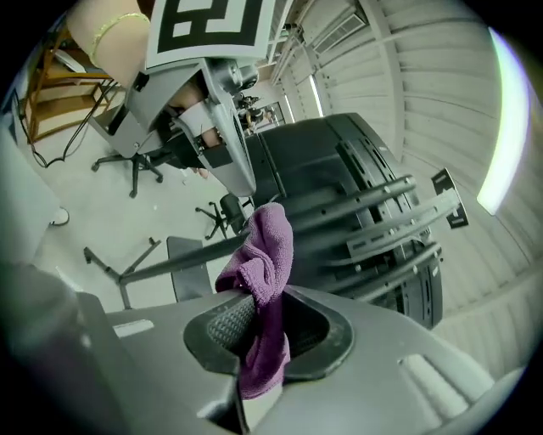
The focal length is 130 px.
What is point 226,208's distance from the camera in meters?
1.485

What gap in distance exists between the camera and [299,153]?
467 mm

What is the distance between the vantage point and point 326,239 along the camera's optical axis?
34.3cm

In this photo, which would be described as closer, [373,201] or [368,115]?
[373,201]

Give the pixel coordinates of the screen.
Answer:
[366,186]

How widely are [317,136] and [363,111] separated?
2.151 m

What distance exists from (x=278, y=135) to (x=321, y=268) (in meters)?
0.552

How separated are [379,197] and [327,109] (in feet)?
10.771

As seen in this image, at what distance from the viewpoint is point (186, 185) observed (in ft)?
5.080

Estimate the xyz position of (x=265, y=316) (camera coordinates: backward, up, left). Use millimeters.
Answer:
(-84, -75, 4)

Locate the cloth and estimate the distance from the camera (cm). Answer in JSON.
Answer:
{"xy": [264, 262], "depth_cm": 10.0}

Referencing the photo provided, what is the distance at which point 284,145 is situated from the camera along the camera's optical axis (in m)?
0.491

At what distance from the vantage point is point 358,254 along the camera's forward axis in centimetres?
27.6

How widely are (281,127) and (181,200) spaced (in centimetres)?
147.1

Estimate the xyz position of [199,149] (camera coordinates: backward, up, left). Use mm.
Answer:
(-76, 47, 49)

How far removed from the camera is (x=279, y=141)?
0.502 m

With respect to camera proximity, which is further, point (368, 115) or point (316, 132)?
point (368, 115)

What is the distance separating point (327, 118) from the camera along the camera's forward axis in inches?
19.83

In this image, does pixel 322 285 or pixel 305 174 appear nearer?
pixel 322 285
